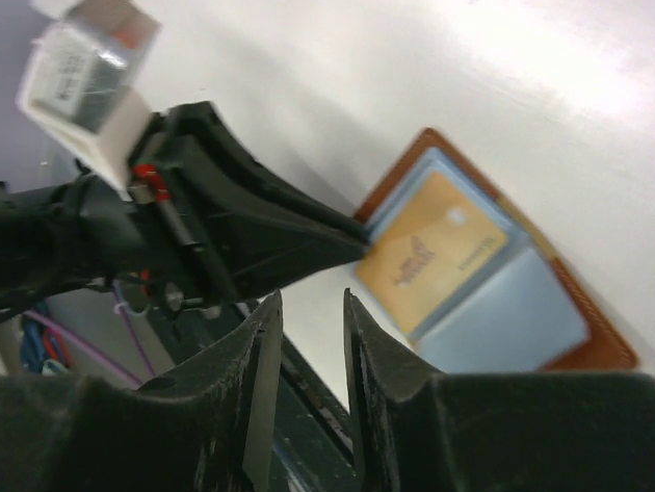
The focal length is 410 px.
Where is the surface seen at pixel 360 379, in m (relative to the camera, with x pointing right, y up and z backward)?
(0.006, -0.026, -0.080)

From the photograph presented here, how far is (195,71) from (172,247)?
0.743ft

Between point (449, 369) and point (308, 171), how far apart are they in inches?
6.46

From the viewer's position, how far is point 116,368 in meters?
0.529

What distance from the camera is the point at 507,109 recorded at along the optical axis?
20.8cm

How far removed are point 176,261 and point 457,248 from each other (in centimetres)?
14.8

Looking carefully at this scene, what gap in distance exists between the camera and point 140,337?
0.491 m

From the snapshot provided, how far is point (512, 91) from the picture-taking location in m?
0.205

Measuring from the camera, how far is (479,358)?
9.13 inches

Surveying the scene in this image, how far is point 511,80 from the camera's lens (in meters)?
0.205

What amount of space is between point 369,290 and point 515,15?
16.8 cm

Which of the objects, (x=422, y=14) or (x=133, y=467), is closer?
(x=133, y=467)

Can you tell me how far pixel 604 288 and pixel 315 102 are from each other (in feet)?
0.677

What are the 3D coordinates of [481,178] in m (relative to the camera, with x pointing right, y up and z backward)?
(0.083, 0.036, -0.219)

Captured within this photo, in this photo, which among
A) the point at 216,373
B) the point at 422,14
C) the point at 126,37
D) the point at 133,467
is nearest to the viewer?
the point at 133,467

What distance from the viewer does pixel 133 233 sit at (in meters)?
0.205

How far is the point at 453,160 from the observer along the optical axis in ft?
0.728

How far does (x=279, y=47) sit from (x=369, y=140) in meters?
0.106

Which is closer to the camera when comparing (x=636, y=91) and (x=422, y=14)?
(x=636, y=91)

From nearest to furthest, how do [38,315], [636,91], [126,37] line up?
[126,37]
[636,91]
[38,315]

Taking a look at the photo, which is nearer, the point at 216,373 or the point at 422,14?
the point at 216,373

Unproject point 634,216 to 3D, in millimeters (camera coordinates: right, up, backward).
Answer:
(138, 13, -181)

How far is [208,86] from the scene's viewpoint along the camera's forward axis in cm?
35.4
